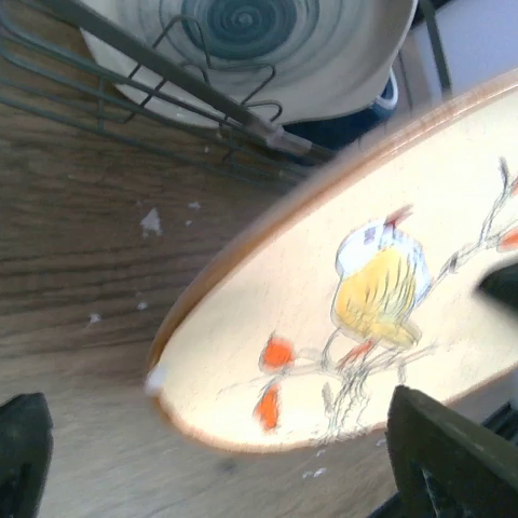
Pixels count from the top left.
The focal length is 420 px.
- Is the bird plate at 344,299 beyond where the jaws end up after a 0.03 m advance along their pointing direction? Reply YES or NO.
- YES
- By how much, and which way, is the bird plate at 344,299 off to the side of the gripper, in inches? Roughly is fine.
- 2 in right.
